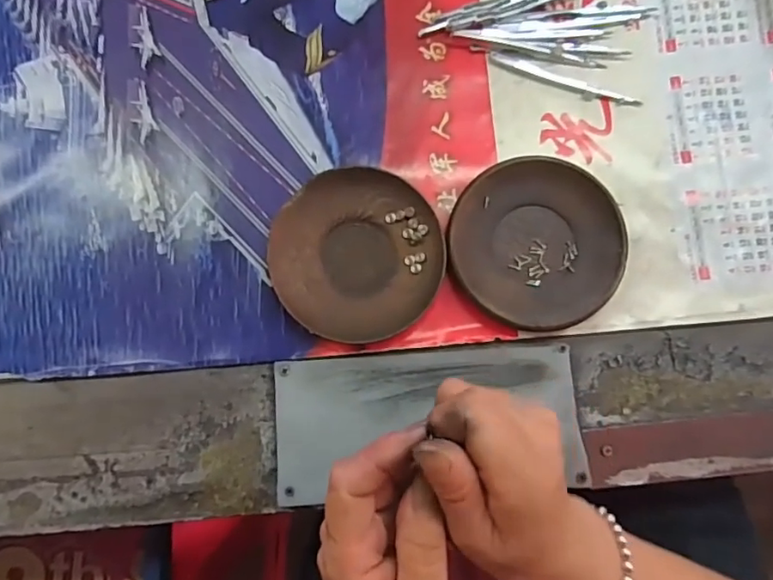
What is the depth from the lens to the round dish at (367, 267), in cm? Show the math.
Opposite edges: (266, 255), (445, 255)
Actual size across the line of sight ≈ 12.2 cm
Size in the image = 445 − 266 = 179 px
Focal length ≈ 550 px
Depth = focal length × actual size ÷ size in the image = 550 × 12.2 ÷ 179 = 37.5 cm
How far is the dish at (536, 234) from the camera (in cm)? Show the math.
Opposite edges: (446, 244), (628, 244)
Actual size across the line of sight ≈ 12.2 cm
Size in the image = 628 − 446 = 182 px
Depth = focal length × actual size ÷ size in the image = 550 × 12.2 ÷ 182 = 36.9 cm
